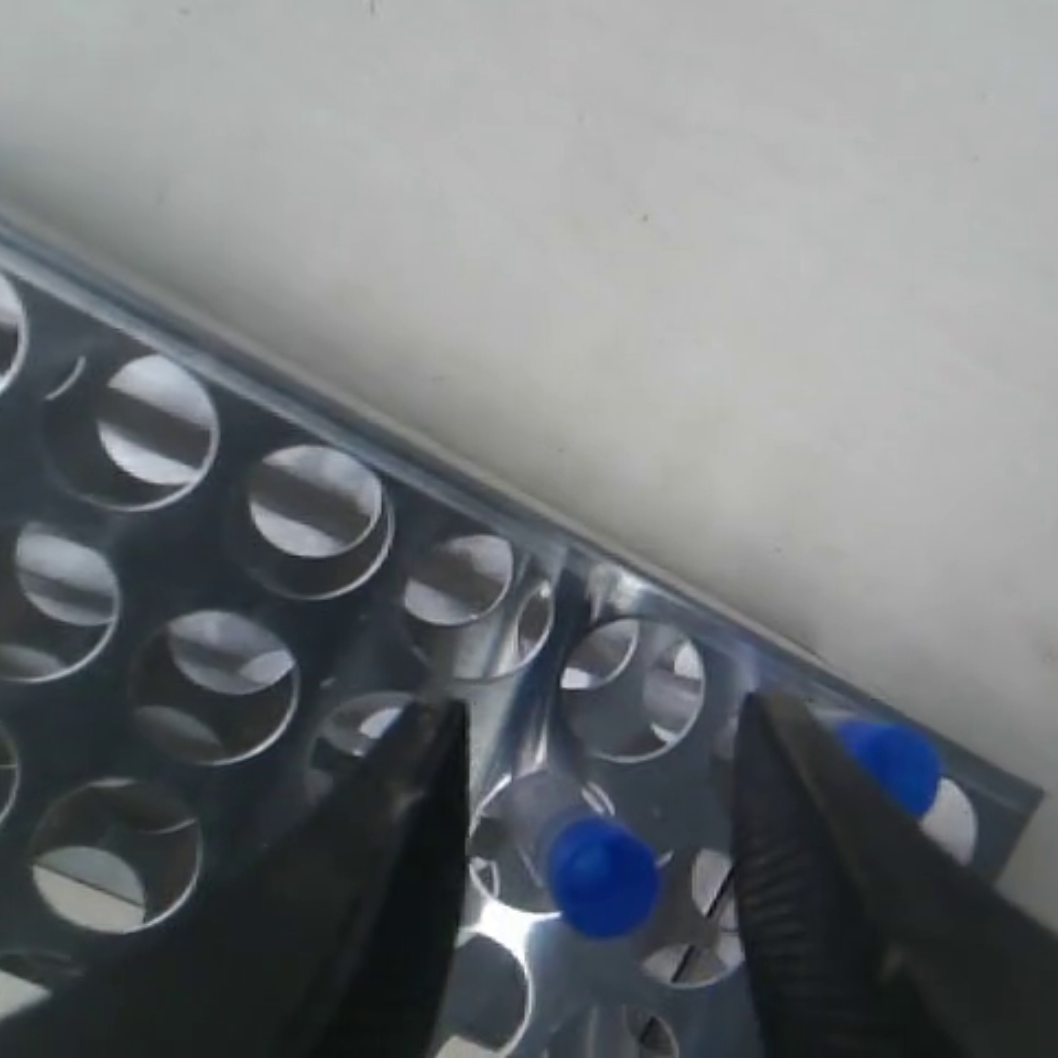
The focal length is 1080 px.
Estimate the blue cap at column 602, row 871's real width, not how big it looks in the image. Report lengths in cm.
1.4
